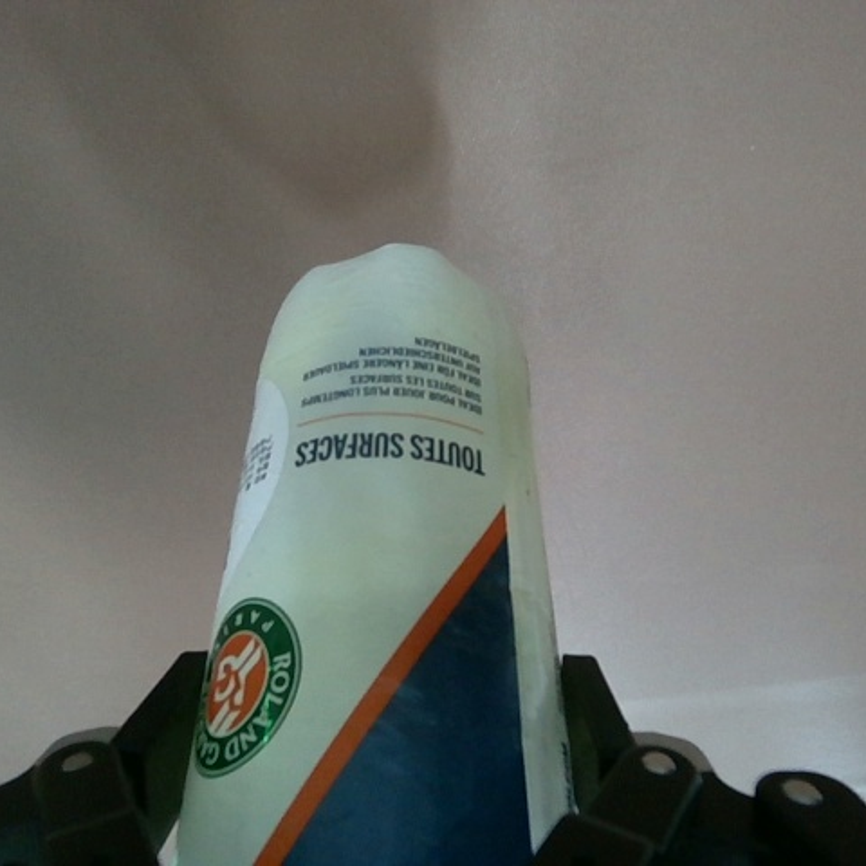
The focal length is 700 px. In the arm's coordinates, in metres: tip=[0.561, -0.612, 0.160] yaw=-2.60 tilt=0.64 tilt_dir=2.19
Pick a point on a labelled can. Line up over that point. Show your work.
Labelled can: at (379, 720)
Going straight down, the gripper lands at: (379, 321)
Gap right in the image ~ 0.001 m
Gap up in the image ~ 0.050 m, after correcting for the viewing angle (in raw pixels, the point is below the landing spot)
Image right, in the arm's axes = (cos(yaw), sin(yaw)) = (cos(-2.60), sin(-2.60)) = (-0.857, -0.516)
Image up, in the arm's axes = (-sin(yaw), cos(yaw)) = (0.516, -0.857)
Move = gap right * image right + gap up * image up = 0.001 * (-0.857, -0.516) + 0.050 * (0.516, -0.857) = (0.025, -0.043) m
Goal = tip + move = (0.561, -0.612) + (0.025, -0.043) = (0.586, -0.655) m
Length of the move = sqrt(0.025**2 + (-0.043)**2) = 0.050 m
Lined up before moving (within 0.02 m)? 0.050 >= 0.02, so no
